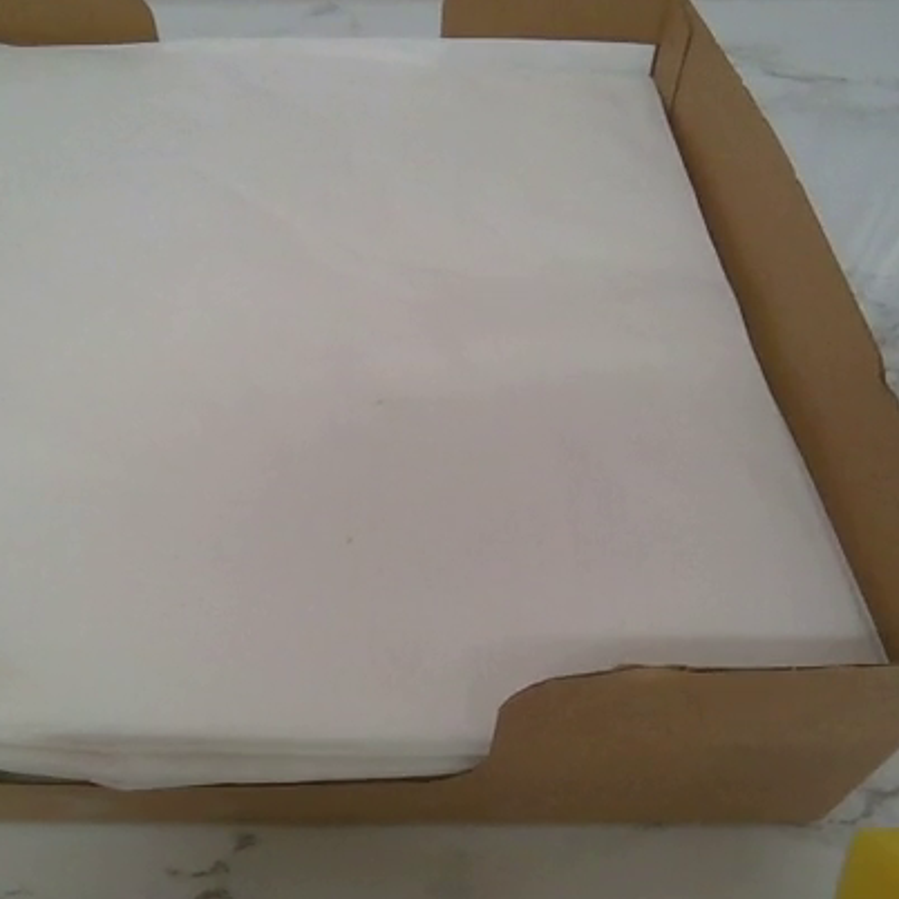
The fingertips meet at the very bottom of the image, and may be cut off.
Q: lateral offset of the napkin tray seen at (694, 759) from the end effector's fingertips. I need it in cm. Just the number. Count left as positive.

-4.2

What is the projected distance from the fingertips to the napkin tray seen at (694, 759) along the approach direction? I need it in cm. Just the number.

3.4

